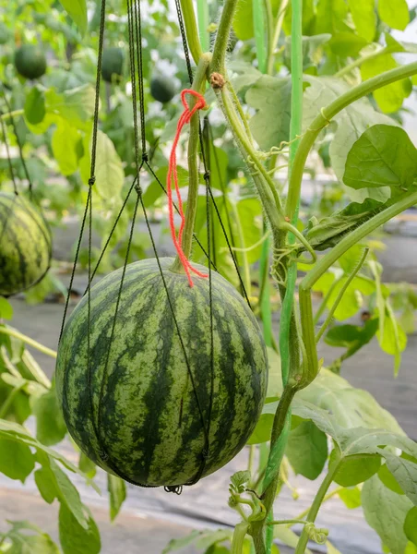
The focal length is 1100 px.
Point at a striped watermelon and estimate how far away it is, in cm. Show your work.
Location: (158, 375)
Edge pixels: (152, 484), (171, 258)
Apparent span = √((171 − 152)² + (484 − 258)²) = 227 px
Actual span ≈ 19.4 cm
Distance from the camera = focal length × actual span ÷ apparent span = 1100 × 19.4 ÷ 227 = 94.0 cm
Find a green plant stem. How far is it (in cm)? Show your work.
Location: (192, 164)
Edge pixels: (183, 271), (205, 54)
Apparent span = √((205 − 183)² + (271 − 54)²) = 218 px
Actual span ≈ 18.9 cm
Distance from the camera = focal length × actual span ÷ apparent span = 1100 × 18.9 ÷ 218 = 95.4 cm
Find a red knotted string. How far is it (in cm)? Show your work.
Location: (174, 175)
Edge pixels: (185, 89), (189, 283)
Apparent span = √((189 − 185)² + (283 − 89)²) = 194 px
Actual span ≈ 16.8 cm
Distance from the camera = focal length × actual span ÷ apparent span = 1100 × 16.8 ÷ 194 = 95.3 cm
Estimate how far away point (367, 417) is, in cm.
141.5
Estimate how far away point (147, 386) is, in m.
0.917
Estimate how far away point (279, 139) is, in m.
1.228
